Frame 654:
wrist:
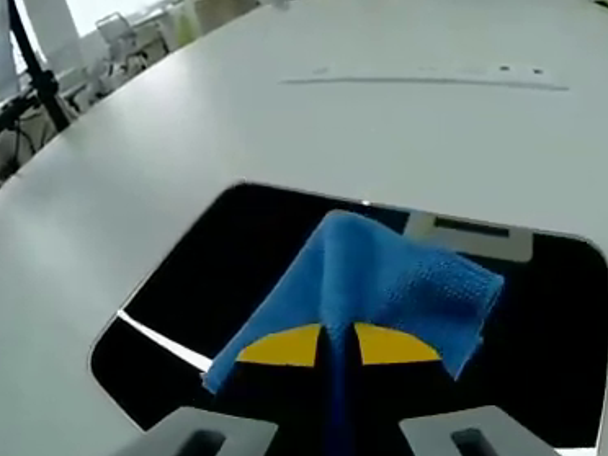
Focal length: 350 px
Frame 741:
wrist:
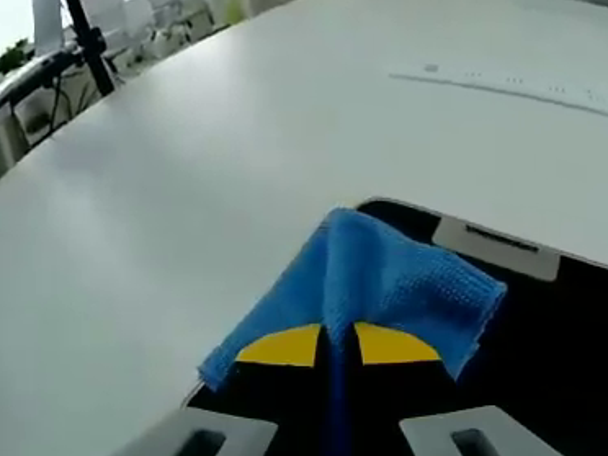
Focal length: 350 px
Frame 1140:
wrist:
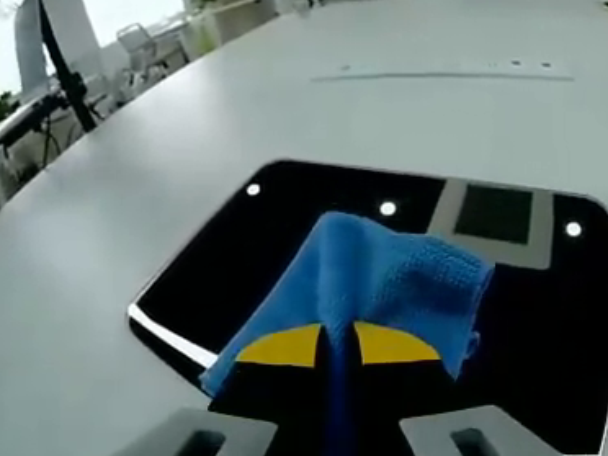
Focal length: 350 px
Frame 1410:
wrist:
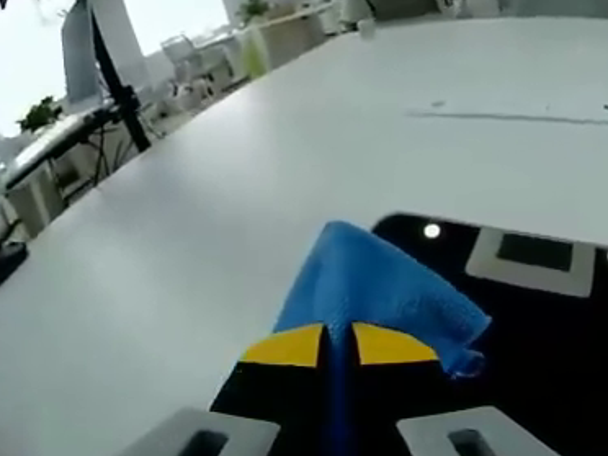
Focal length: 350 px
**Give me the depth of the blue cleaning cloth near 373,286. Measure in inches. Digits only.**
5.0

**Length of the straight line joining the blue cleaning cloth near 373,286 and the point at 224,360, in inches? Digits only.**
4.3

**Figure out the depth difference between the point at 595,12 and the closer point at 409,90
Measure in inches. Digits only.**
3.0

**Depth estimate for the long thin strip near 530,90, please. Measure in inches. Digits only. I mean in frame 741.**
9.4

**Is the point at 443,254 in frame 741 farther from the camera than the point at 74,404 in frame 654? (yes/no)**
no

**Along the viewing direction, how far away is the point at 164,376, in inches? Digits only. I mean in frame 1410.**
7.4

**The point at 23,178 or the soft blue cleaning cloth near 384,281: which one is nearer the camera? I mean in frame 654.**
soft blue cleaning cloth near 384,281

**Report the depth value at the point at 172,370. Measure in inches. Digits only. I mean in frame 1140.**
5.9

